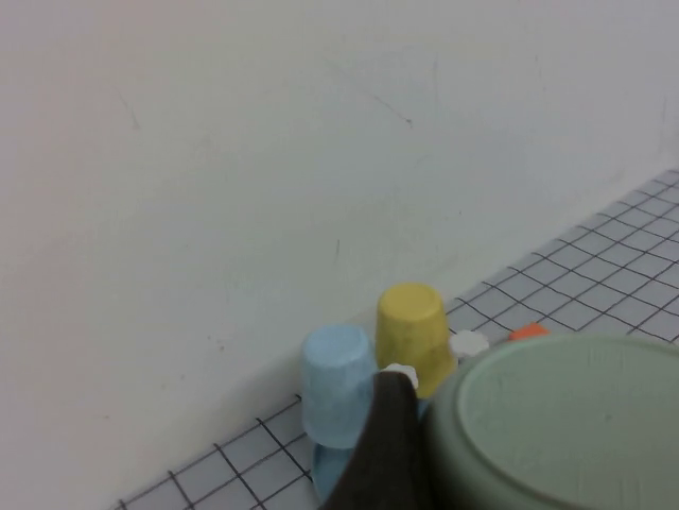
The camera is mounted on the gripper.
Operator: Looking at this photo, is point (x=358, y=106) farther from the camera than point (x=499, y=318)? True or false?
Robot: False.
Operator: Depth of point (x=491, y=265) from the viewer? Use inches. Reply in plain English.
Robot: From where the picture was taken, point (x=491, y=265) is about 33.2 in away.
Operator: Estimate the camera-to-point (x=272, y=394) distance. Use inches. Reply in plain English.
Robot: Looking through the camera, point (x=272, y=394) is about 28.0 in away.
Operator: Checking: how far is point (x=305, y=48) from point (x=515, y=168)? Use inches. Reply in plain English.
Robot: The distance separating point (x=305, y=48) and point (x=515, y=168) is roughly 13.3 in.
